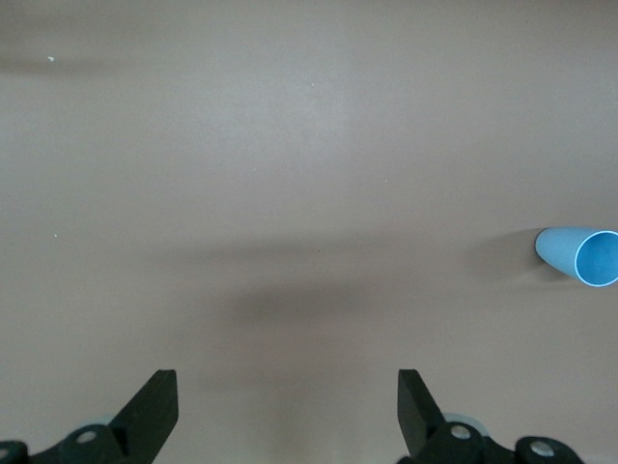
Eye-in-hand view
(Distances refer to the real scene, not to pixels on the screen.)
The vector from point (123, 104) to point (177, 110) has a length of 7.5cm.
distance from point (186, 34) to point (12, 346) is roughly 54.8cm
Between point (210, 200) and point (403, 73), the distance is 33.2cm.
Measured from the camera, point (403, 73) is 52.9cm away.
